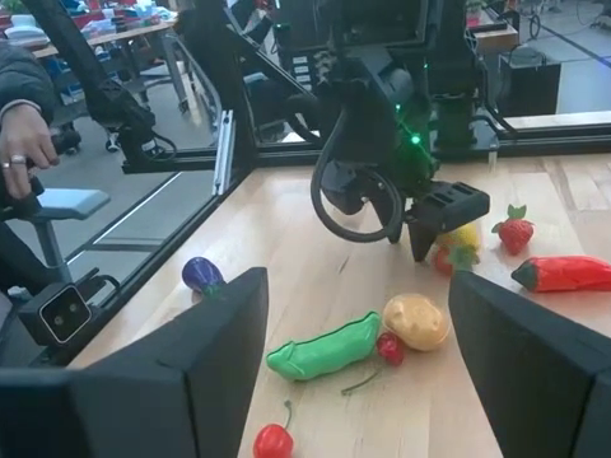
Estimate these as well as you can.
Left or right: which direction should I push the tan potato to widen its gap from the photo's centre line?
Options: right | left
right

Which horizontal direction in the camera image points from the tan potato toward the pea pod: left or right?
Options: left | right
left

